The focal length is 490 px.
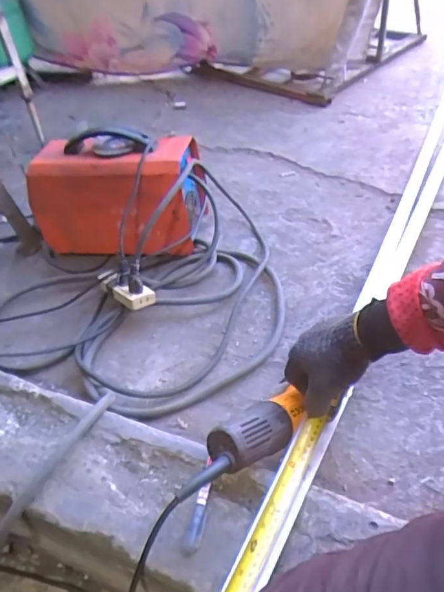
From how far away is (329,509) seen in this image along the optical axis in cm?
50.5

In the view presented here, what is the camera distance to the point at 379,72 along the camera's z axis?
151.7 cm

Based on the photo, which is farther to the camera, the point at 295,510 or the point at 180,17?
the point at 180,17

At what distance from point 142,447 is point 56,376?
0.952 ft

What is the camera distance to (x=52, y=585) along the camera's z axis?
820 mm

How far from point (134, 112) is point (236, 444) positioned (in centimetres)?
121.1

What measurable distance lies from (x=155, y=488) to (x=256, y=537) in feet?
0.46

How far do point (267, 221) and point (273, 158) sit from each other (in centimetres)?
27.6

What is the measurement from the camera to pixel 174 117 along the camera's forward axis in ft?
4.80

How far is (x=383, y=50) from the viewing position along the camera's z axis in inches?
62.82

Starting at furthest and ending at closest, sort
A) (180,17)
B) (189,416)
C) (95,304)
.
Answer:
(180,17), (95,304), (189,416)

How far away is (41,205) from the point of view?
0.93 meters

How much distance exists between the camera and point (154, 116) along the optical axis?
1.48m

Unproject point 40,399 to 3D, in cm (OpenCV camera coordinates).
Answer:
(-25.1, 14.4, 67.5)

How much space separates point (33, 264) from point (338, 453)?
0.72 m

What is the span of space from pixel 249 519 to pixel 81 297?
0.56 metres

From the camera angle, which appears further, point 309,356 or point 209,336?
point 209,336

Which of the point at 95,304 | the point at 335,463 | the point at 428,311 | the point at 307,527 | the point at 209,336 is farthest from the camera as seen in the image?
the point at 95,304

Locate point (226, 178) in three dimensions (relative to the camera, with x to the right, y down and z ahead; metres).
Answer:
(0.011, -0.290, 1.190)

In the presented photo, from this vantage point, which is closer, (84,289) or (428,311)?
(428,311)

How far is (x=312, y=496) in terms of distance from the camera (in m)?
0.52

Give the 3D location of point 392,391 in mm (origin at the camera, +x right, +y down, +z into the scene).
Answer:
(252, 142, 718)

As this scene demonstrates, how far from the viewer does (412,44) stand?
162.5 centimetres
